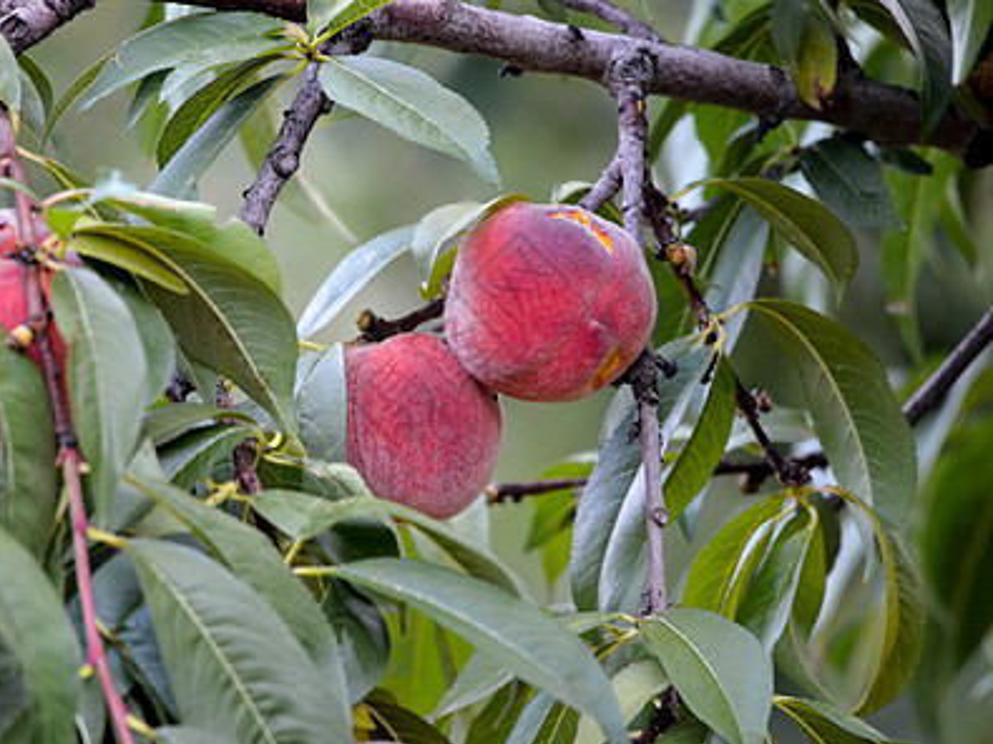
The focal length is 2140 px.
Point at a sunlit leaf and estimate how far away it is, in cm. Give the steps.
Pixel: (101, 375)
Endpoints: (86, 270), (106, 514)
Span in the image = √((106 - 86)² + (514 - 270)²) = 245 px
Actual span ≈ 6.7 cm
Distance = focal length · actual span / span in the image = 2140 · 6.7 / 245 = 58.5 cm
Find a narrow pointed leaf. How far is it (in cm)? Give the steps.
Pixel: (338, 511)
Endpoints: (255, 496), (521, 581)
Span in the image = √((521 - 255)² + (581 - 496)²) = 279 px
Actual span ≈ 8.5 cm
Distance = focal length · actual span / span in the image = 2140 · 8.5 / 279 = 65.2 cm
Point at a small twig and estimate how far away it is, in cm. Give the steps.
Pixel: (285, 152)
Endpoints: (250, 224), (320, 66)
Span in the image = √((320 - 250)² + (224 - 66)²) = 173 px
Actual span ≈ 6.6 cm
Distance = focal length · actual span / span in the image = 2140 · 6.6 / 173 = 81.6 cm
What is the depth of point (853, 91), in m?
1.047
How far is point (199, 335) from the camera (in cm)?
68.3
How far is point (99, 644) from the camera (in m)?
0.574
